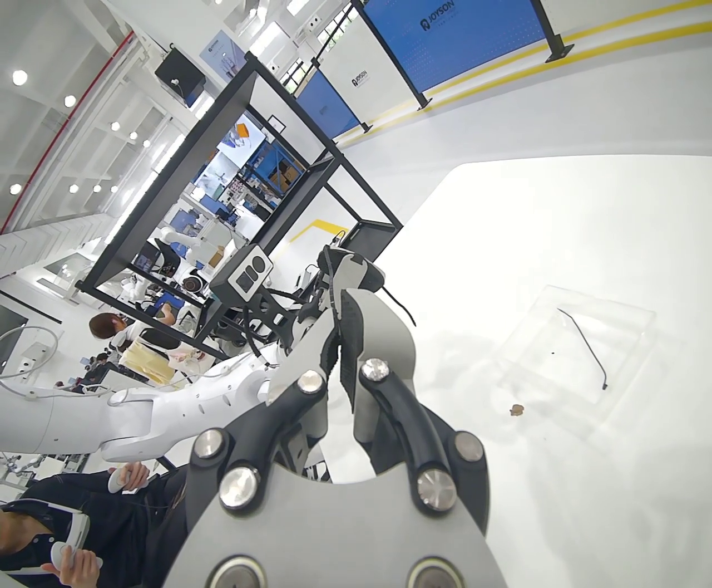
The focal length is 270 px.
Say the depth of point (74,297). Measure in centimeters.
394.8 cm.
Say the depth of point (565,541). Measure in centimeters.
19.4 cm.
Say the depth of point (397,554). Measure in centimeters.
5.0 cm.
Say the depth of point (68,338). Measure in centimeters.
373.0 cm.
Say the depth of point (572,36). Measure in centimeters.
164.5 cm.
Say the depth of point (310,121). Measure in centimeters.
82.7 cm.
